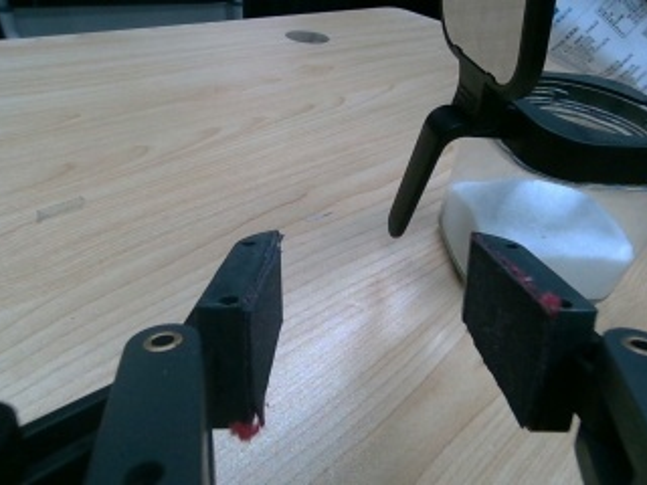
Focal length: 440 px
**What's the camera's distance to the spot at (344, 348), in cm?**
The depth is 16.8 centimetres.

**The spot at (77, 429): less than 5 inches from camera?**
yes

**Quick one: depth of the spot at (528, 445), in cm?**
Roughly 14.4 centimetres from the viewpoint.

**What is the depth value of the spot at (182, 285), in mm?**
The spot at (182, 285) sits about 184 millimetres away.

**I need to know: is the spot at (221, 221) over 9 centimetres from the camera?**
yes

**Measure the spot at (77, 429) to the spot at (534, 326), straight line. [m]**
roughly 0.073 metres

